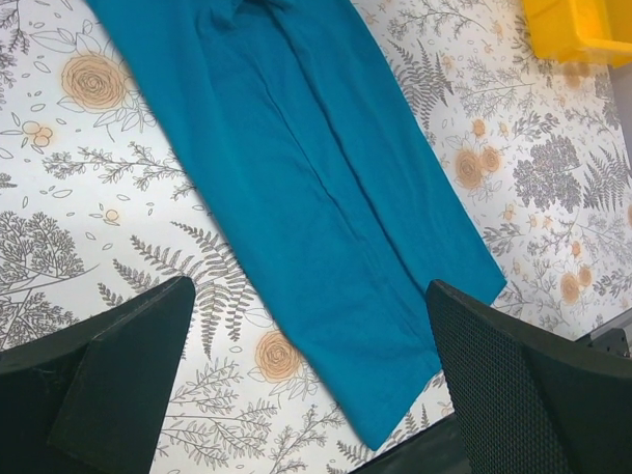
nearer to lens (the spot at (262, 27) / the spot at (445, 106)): spot at (262, 27)
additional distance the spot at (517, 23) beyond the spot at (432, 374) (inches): 5.7
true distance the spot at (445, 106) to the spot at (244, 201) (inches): 10.4
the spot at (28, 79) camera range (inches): 10.1
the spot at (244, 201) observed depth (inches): 12.1
